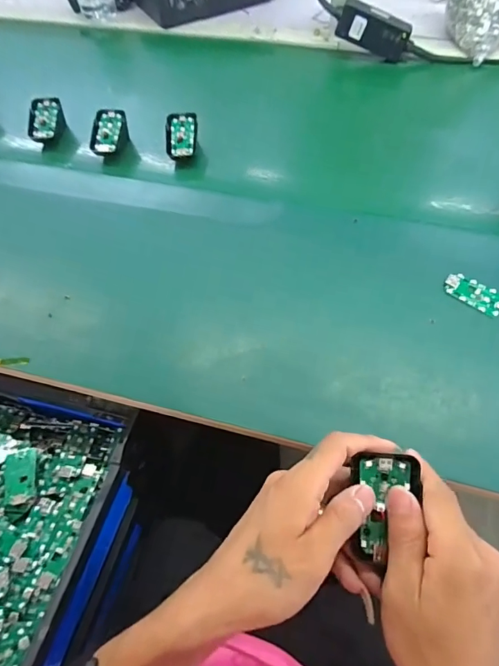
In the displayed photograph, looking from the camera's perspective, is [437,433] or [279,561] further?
[437,433]

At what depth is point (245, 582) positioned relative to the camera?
239 millimetres

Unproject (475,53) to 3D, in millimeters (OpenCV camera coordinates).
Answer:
(373, -459, 724)

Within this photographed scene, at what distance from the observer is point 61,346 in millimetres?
584

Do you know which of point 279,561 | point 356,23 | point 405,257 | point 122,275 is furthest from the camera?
point 356,23

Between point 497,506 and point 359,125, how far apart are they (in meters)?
0.874

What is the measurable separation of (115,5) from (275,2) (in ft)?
1.024

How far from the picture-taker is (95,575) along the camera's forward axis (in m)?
0.486

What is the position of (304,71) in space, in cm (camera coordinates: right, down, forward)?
(10.1, -47.7, 82.1)

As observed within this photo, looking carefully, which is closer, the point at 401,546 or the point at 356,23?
the point at 401,546

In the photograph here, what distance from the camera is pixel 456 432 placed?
0.408 m

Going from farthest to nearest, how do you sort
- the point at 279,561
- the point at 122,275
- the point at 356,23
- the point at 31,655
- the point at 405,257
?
the point at 356,23, the point at 122,275, the point at 405,257, the point at 31,655, the point at 279,561

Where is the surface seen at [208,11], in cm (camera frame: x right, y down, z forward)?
(-7.6, -60.6, 85.8)

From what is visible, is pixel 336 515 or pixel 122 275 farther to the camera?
pixel 122 275

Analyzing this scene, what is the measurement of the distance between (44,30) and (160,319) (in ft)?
2.368

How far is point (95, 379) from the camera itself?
24.38 inches

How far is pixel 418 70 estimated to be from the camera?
75.6 cm

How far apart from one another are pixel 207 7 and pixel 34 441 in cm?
82.3

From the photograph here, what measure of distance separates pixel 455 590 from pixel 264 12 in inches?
38.61

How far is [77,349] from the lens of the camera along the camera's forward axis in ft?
1.974

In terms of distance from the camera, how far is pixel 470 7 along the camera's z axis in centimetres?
70.3

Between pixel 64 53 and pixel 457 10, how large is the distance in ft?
2.494

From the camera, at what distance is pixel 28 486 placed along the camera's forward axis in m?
0.499
